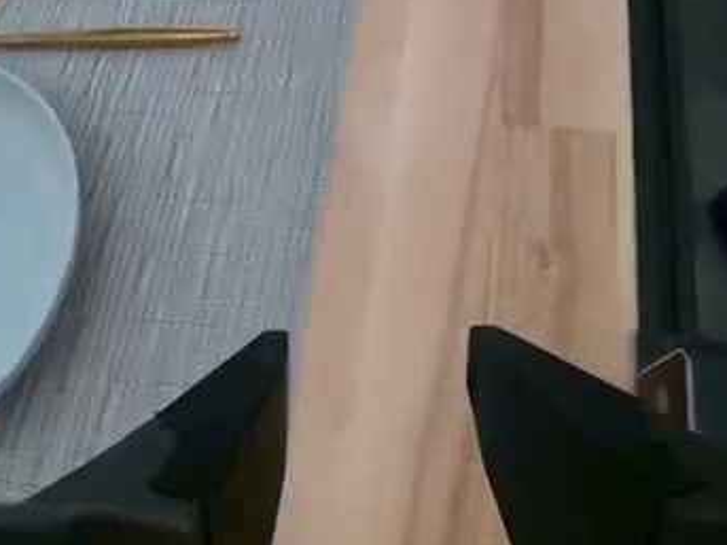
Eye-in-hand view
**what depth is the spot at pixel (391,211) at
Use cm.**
~27.8 centimetres

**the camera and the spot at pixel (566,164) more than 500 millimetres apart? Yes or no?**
no

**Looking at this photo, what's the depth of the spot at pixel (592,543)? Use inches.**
~2.8 inches

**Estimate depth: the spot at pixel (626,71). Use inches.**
~11.6 inches

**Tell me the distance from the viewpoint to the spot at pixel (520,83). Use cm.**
~29.8 centimetres

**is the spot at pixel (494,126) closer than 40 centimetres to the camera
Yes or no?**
yes

